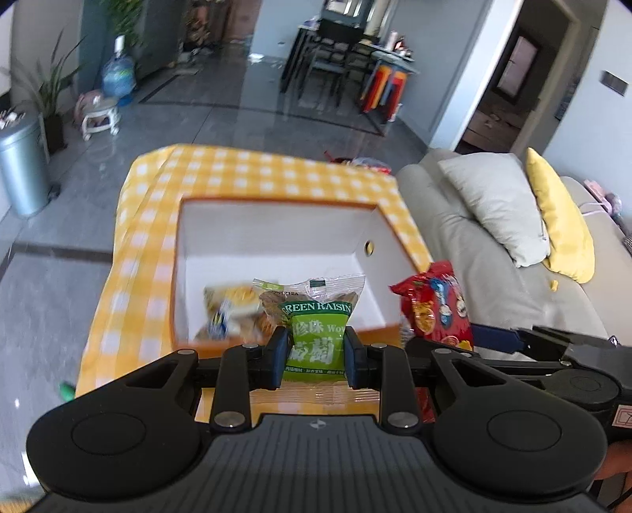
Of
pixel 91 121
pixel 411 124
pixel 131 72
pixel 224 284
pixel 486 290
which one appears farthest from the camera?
pixel 411 124

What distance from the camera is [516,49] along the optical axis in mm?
2916

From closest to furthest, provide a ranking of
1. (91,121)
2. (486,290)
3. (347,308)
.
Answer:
(347,308) → (486,290) → (91,121)

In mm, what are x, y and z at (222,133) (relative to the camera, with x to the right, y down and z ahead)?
(-589, -815, 1643)

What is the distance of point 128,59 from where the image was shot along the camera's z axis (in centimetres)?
146.2

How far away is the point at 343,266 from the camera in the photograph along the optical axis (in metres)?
0.497

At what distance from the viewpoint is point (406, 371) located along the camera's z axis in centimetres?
8.3

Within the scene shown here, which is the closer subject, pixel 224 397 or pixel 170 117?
pixel 224 397

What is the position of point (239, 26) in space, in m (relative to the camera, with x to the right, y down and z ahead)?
(-1.438, -4.408, 3.998)

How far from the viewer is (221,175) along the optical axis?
59.0 centimetres

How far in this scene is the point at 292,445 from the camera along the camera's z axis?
0.052 metres

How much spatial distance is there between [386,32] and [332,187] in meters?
3.802

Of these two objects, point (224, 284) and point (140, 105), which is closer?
point (224, 284)

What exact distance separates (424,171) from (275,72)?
3151 millimetres

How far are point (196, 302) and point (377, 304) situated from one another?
0.271 meters

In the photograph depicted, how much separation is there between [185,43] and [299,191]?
443.5 cm

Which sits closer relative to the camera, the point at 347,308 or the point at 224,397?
the point at 224,397

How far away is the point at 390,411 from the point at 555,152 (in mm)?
1824

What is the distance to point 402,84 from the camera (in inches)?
90.10

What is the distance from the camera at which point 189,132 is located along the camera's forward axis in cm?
155.7

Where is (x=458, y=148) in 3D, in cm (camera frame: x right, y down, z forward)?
(148.4, -122.1, 269.8)

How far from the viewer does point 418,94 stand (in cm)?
234.2

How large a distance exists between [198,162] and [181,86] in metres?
2.353
